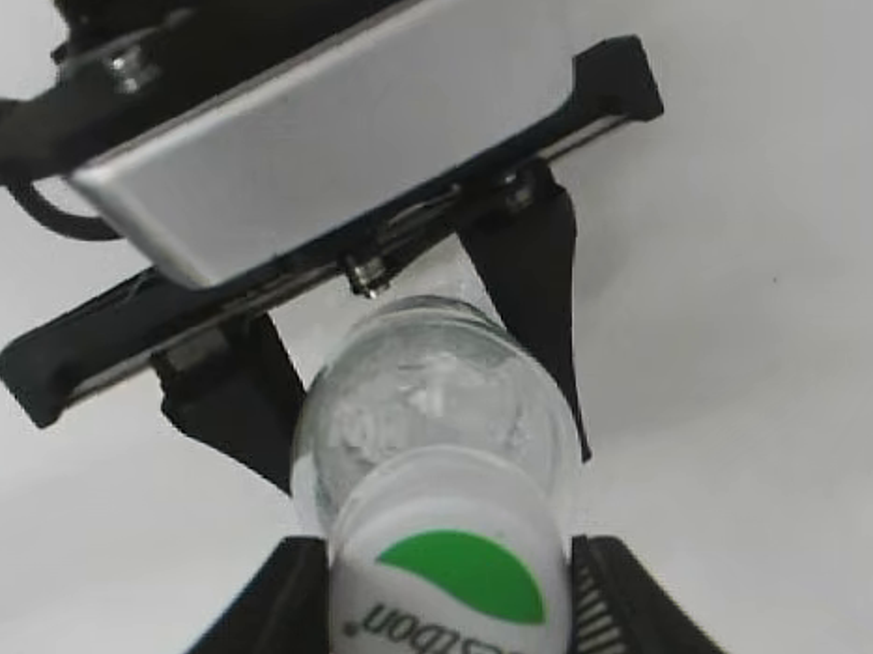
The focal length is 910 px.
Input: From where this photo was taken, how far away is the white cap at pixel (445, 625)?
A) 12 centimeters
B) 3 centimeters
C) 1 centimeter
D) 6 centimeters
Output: A
